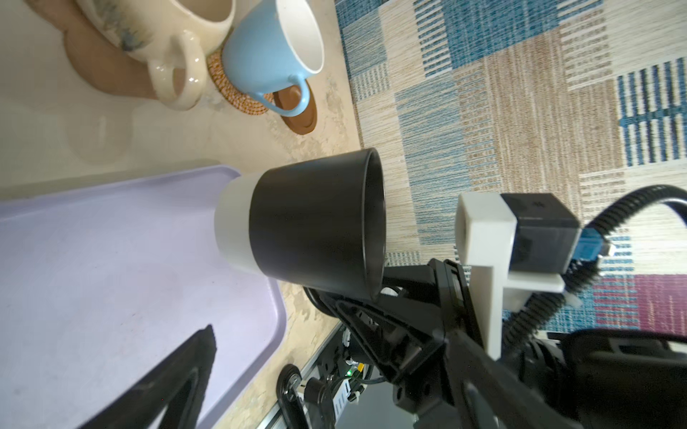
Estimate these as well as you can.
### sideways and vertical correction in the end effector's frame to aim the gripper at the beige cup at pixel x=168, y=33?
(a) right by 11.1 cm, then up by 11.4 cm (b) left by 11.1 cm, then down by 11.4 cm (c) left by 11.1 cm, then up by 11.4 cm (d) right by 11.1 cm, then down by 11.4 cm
c

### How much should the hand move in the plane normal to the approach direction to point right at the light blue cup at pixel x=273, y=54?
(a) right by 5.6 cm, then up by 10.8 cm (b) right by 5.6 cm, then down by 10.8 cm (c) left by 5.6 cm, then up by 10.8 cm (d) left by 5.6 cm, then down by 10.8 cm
c

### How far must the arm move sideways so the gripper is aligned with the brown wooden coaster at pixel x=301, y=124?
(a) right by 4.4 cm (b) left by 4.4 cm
b

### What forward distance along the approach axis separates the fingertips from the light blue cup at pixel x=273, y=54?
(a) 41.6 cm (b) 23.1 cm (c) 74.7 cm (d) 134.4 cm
b

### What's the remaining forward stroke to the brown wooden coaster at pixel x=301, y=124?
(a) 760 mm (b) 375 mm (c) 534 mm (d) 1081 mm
b

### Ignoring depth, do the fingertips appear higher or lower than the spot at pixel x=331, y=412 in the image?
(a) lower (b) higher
b

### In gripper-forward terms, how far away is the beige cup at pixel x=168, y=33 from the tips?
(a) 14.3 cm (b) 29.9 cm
a

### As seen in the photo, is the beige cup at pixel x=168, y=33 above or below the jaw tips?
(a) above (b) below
a

